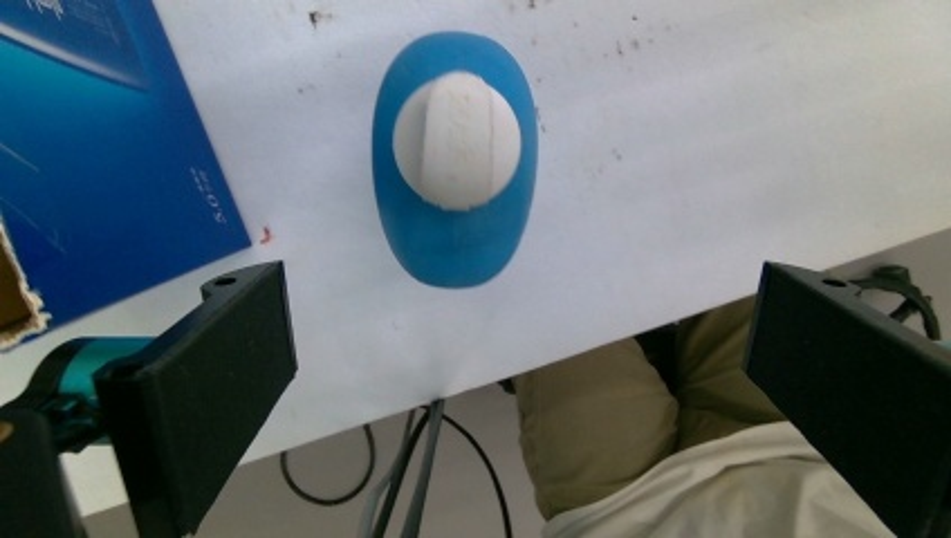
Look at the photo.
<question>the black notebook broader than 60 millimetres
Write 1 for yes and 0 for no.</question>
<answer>not in the image</answer>
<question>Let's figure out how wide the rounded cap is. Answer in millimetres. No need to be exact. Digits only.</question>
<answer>32</answer>
